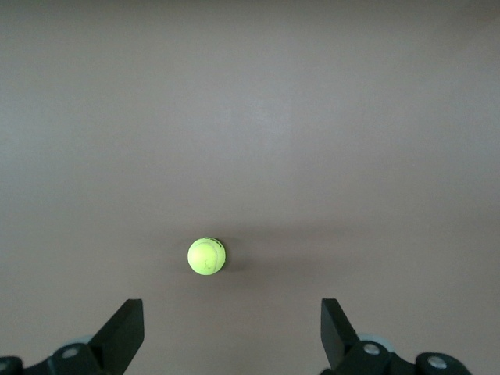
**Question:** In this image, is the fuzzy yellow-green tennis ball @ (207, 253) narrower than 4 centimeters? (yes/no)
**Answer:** no

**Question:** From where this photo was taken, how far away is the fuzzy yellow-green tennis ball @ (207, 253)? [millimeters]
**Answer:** 508 millimeters

